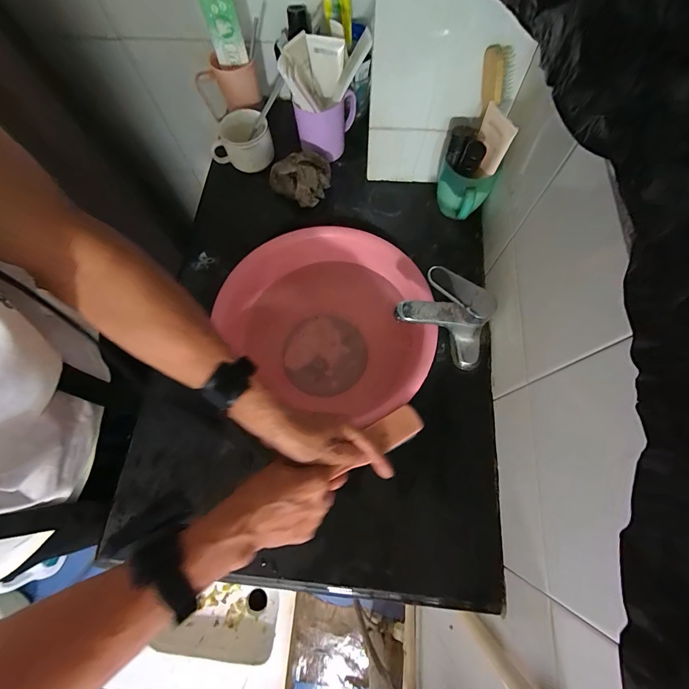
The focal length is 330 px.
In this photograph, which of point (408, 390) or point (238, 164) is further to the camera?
point (238, 164)

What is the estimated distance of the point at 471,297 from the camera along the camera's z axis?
42.5cm

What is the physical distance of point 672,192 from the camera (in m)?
0.172

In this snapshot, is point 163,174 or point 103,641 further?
point 163,174

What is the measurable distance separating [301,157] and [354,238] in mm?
164

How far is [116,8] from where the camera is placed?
0.597 m

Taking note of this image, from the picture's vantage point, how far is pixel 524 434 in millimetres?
423

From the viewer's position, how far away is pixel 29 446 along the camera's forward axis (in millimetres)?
312

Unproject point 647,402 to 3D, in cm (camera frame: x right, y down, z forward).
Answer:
(15.3, 2.9, 16.6)

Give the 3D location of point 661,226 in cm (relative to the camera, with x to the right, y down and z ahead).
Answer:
(16.8, -6.2, 17.4)

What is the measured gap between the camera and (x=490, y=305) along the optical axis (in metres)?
0.419

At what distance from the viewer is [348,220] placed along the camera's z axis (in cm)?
58.3

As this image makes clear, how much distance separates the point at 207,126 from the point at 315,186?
0.397 metres

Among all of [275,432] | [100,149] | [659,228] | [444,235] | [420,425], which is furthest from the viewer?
[100,149]

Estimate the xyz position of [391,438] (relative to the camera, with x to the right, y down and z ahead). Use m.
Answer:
(0.061, 0.122, 0.426)

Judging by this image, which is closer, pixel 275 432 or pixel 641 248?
pixel 641 248

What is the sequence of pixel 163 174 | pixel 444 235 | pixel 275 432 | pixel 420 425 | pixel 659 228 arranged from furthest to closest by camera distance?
pixel 163 174, pixel 444 235, pixel 420 425, pixel 275 432, pixel 659 228

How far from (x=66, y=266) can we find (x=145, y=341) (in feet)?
0.279

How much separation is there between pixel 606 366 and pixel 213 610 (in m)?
1.386

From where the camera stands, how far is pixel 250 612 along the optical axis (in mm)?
1128

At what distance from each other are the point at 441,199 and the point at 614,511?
0.473 m

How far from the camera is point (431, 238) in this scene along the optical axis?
57.0 cm

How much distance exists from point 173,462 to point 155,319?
0.810 ft
